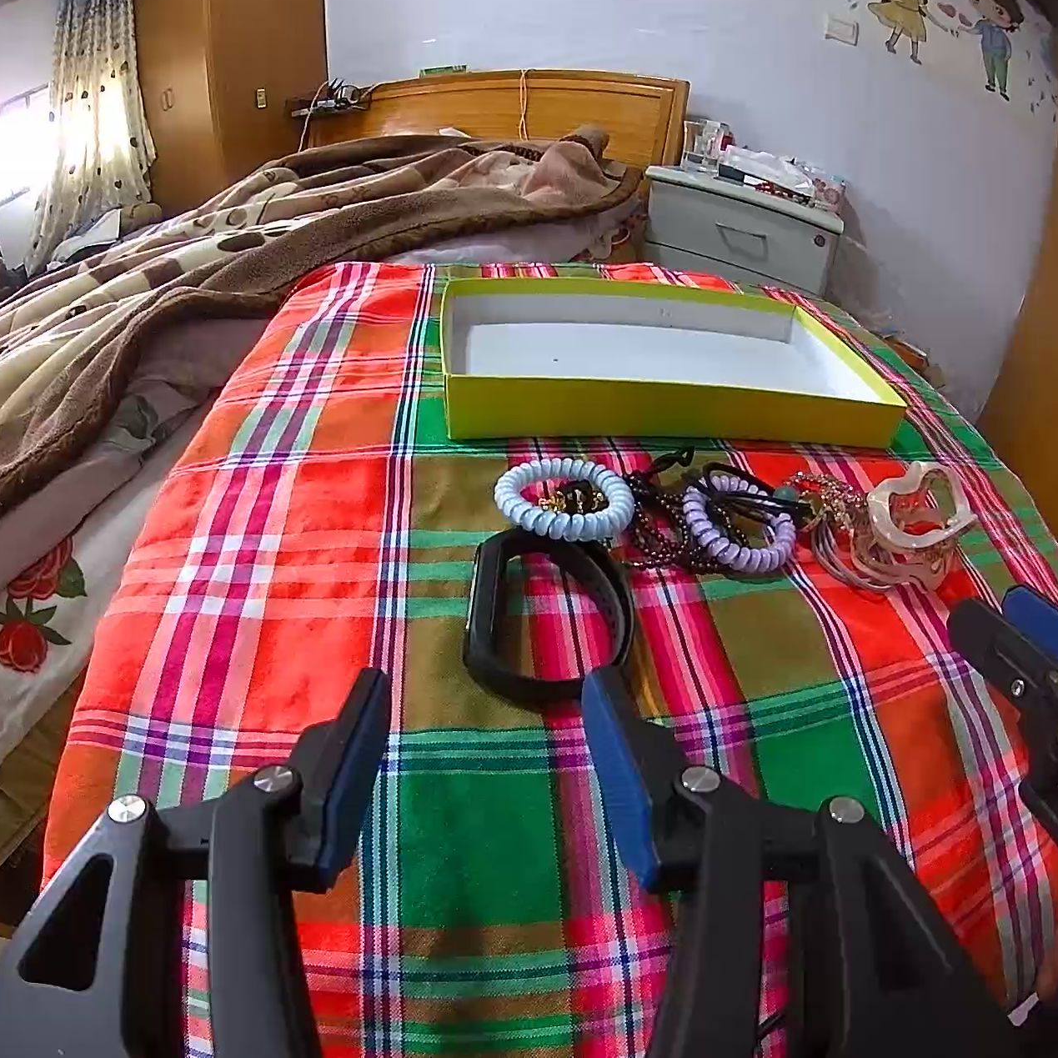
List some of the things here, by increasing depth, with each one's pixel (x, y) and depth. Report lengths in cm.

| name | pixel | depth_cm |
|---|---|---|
| black fitness band | [590, 564] | 17.2 |
| purple spiral hair tie | [714, 539] | 18.1 |
| black beaded bracelet | [657, 549] | 19.1 |
| yellow green box | [564, 356] | 29.6 |
| gray nightstand | [698, 222] | 78.9 |

